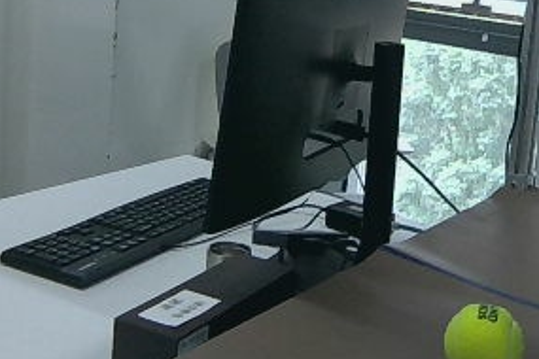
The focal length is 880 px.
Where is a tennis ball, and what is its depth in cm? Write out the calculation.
Location: (486, 344)
Opposite edges: (445, 344), (522, 344)
Size in the image = 522 - 445 = 77 px
Actual size ≈ 6.6 cm
Distance from the camera = focal length × actual size / size in the image = 880 × 6.6 / 77 = 75.4 cm
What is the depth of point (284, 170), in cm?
107.7
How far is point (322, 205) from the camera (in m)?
1.444
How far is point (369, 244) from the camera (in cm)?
115.3
